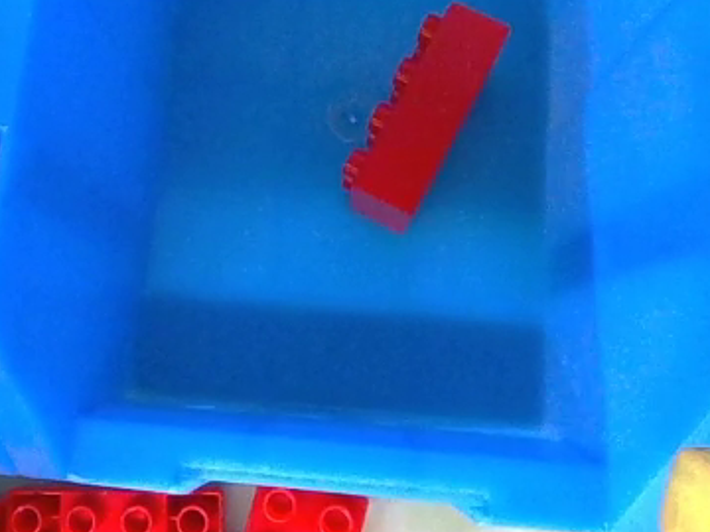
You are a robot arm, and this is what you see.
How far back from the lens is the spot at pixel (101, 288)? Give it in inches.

About 8.0 inches

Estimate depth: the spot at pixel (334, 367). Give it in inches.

About 9.6 inches

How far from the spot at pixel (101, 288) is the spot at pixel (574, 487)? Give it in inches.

About 5.0 inches

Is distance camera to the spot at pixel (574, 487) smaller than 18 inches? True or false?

True

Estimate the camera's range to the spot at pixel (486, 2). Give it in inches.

About 10.2 inches

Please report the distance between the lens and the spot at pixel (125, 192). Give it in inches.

About 8.5 inches

